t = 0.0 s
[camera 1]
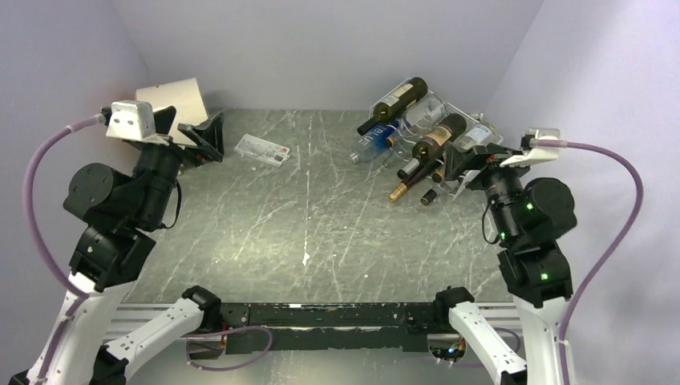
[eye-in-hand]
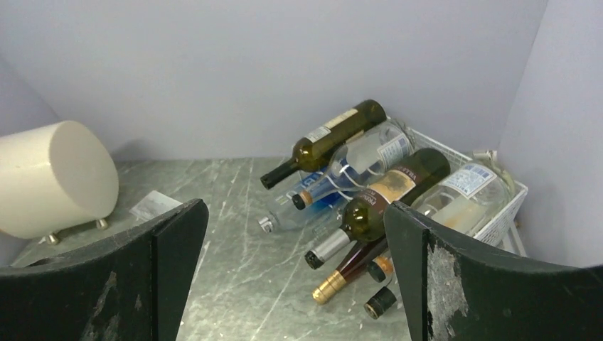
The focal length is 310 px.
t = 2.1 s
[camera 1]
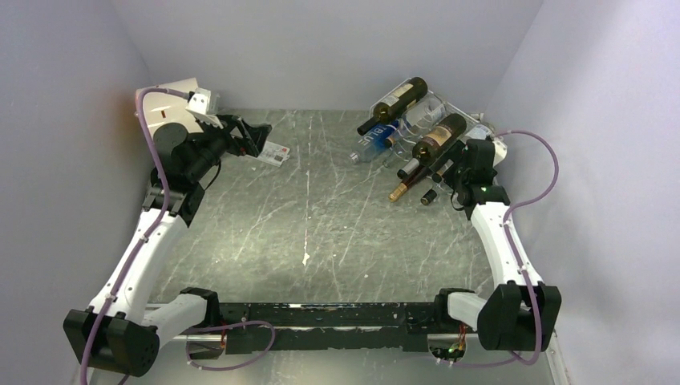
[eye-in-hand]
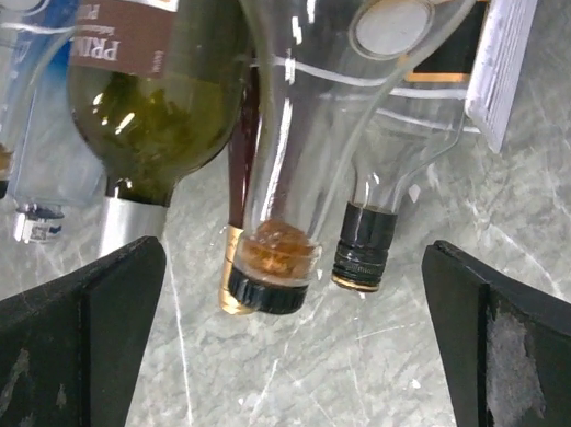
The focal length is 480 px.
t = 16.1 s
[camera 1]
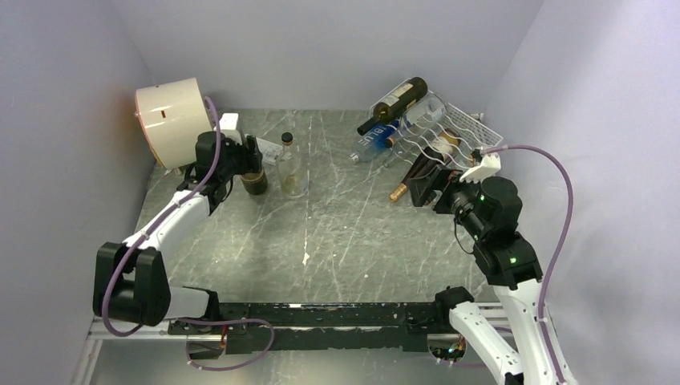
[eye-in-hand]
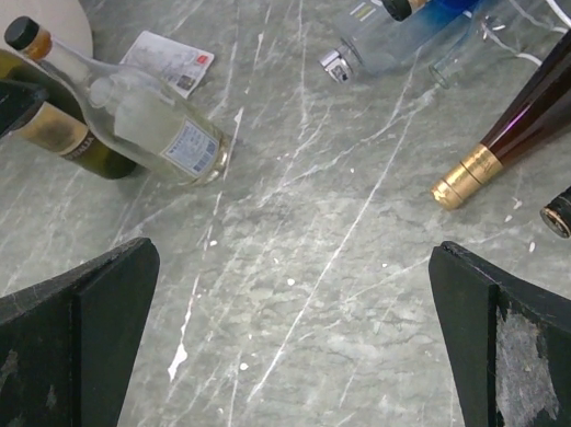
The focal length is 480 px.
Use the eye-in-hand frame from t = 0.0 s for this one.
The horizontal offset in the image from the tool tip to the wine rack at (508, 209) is 31.2 cm to the right.
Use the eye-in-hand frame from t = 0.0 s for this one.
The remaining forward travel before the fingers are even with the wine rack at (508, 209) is 17.2 cm.
